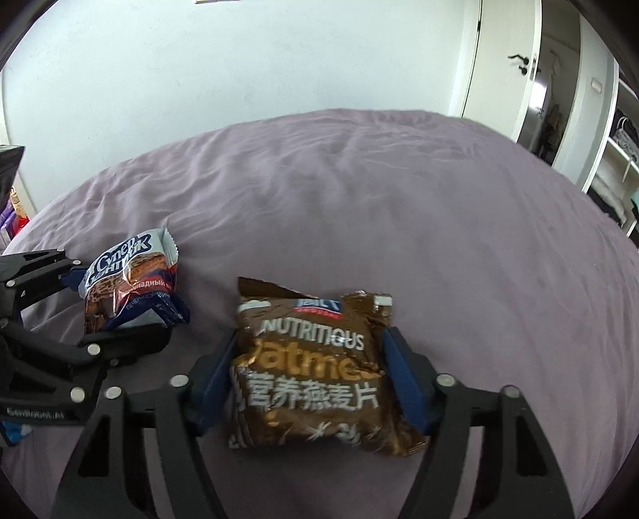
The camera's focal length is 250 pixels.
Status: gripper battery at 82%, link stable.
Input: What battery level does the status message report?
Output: 82%
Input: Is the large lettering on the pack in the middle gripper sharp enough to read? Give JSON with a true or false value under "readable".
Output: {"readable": true}
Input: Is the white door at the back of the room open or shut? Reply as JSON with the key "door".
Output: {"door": "open"}
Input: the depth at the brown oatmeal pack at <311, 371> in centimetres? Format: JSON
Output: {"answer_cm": 8.4}
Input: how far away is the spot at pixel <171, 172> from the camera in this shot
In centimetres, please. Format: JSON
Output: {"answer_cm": 20.6}
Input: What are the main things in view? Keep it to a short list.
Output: two snack packs, black grippers, grey bed sheet, white door, shelves
